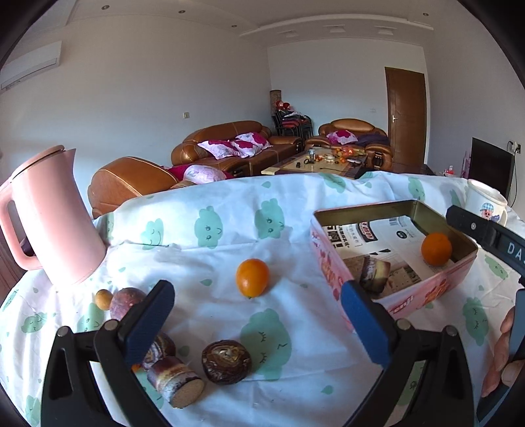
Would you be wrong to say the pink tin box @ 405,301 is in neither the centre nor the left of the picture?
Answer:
No
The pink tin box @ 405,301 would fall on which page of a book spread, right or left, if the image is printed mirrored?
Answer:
Left
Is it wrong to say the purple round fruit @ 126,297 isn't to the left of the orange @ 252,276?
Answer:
Yes
